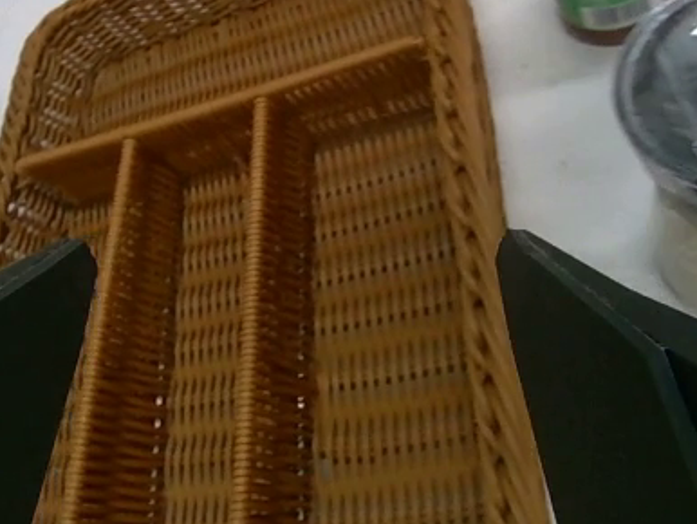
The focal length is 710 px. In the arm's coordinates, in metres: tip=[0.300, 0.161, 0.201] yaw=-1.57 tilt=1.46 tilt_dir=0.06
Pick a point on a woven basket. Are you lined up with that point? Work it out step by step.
Woven basket: pixel (251, 116)
Going straight down, the gripper lands at: (476, 383)
Offset right in the picture ≈ -0.100 m
Offset up in the picture ≈ 0.149 m
Picture right, in the arm's axes = (cos(yaw), sin(yaw)) = (cos(-1.57), sin(-1.57)) = (0.001, -1.000)
Picture up, in the arm's axes = (-sin(yaw), cos(yaw)) = (1.000, 0.001)
Move = offset right × picture right + offset up × picture up = -0.100 × (0.001, -1.000) + 0.149 × (1.000, 0.001) = (0.149, 0.100) m
Goal = tip + move = (0.300, 0.161) + (0.149, 0.100) = (0.449, 0.261) m
Distance to move = √(0.149² + 0.100²) = 0.179 m
Lined up (within 0.02 m)? 0.179 ≥ 0.02, so no
